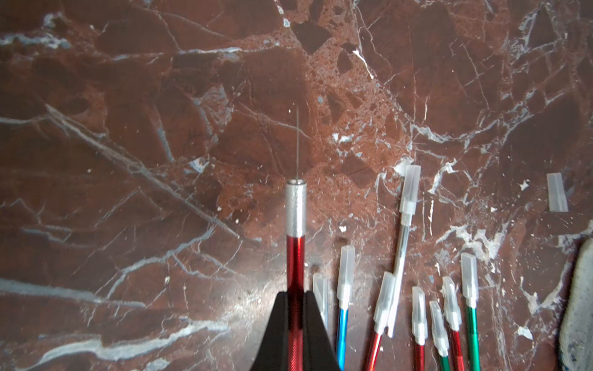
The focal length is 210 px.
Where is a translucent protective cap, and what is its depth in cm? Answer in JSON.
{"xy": [349, 251], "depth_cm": 16.9}
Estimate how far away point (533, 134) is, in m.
0.227
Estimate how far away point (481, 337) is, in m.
0.220
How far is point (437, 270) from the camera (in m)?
0.203
